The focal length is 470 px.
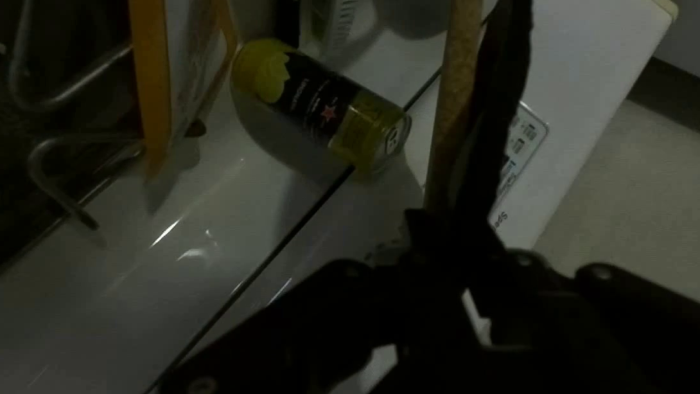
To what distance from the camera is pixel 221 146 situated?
1.309 feet

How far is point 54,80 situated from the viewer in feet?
0.769

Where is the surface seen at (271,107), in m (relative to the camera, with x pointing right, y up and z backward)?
(-0.059, 0.068, -0.358)

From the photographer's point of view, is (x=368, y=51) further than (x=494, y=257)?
Yes

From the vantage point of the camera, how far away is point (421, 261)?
0.411 ft

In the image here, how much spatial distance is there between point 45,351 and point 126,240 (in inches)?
3.66

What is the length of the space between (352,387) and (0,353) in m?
0.240

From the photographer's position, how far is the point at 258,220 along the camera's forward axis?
0.397 meters

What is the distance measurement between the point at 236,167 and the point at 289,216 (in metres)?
0.064

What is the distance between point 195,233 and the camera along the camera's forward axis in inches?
15.27

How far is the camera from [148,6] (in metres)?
0.179

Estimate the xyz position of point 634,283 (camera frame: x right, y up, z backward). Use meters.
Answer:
(0.070, -0.021, -0.115)

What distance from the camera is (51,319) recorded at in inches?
13.45

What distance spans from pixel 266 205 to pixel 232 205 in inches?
1.11

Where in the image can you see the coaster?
[453,99]

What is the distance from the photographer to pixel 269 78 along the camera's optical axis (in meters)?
0.350

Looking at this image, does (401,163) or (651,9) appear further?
(651,9)
